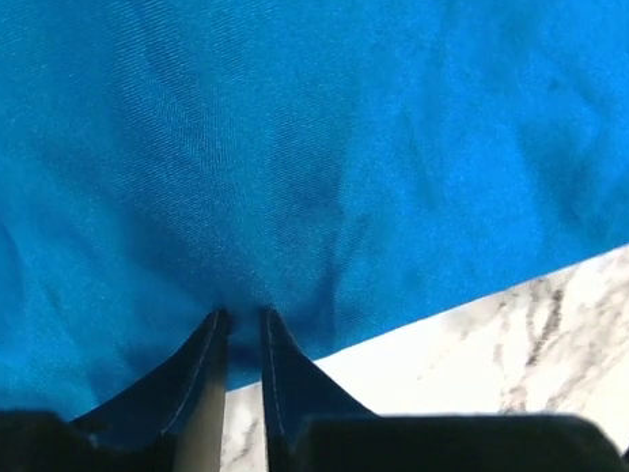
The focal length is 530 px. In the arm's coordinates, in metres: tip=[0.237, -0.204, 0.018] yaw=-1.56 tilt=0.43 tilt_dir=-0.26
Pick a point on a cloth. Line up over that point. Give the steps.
Cloth: at (109, 132)
Going straight down, the gripper lands at: (245, 317)
Offset right in the picture ≈ -0.030 m
Offset up in the picture ≈ 0.053 m
Picture right, in the arm's axes = (cos(yaw), sin(yaw)) = (cos(-1.56), sin(-1.56)) = (0.011, -1.000)
Picture up, in the arm's axes = (-sin(yaw), cos(yaw)) = (1.000, 0.011)
Move = offset right × picture right + offset up × picture up = -0.030 × (0.011, -1.000) + 0.053 × (1.000, 0.011) = (0.053, 0.031) m
Target = tip + move = (0.237, -0.204) + (0.053, 0.031) = (0.290, -0.173) m
Distance to move = √(0.053² + 0.031²) = 0.061 m
Lined up before the move (within 0.02 m)? 0.061 ≥ 0.02, so no
